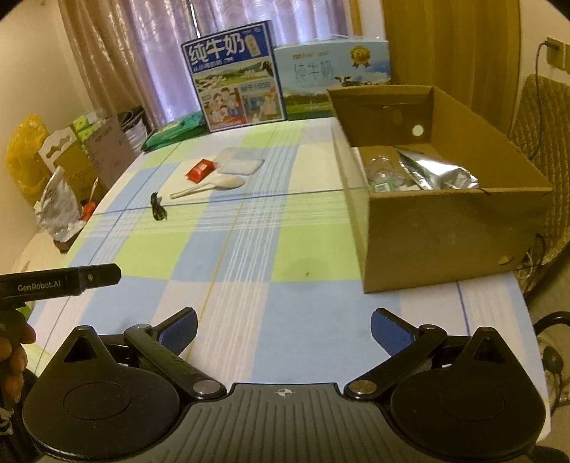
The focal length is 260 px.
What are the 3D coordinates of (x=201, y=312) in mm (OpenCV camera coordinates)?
(-97, 78, 302)

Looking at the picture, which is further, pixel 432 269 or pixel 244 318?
pixel 244 318

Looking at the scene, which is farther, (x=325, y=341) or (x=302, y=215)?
(x=302, y=215)

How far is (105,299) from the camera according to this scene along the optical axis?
340 millimetres

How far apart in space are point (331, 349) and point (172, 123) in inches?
29.43

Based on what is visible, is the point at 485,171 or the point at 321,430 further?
the point at 485,171

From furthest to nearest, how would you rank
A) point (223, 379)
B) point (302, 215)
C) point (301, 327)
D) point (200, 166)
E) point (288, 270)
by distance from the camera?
1. point (200, 166)
2. point (302, 215)
3. point (288, 270)
4. point (301, 327)
5. point (223, 379)

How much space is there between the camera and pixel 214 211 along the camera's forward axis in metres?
0.436

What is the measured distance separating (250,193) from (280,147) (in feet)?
0.539

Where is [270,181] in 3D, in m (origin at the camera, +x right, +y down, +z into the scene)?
(-0.022, -0.116, 0.466)

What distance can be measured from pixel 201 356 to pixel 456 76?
36.82 inches

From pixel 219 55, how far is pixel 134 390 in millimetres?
694

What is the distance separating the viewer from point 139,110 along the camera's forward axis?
1.391 metres

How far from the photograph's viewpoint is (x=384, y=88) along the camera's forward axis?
0.393 meters

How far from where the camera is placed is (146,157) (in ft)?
2.220

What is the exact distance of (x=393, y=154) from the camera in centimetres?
45.7

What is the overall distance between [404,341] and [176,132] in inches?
30.41

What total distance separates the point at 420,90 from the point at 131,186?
2.204 ft

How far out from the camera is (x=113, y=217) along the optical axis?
0.500m

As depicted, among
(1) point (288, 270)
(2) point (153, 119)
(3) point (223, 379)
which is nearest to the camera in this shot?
(3) point (223, 379)

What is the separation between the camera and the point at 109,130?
3.750 ft

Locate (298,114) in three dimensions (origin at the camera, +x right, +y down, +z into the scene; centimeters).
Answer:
(3.7, -33.7, 62.6)

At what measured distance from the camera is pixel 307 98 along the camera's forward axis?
0.590m
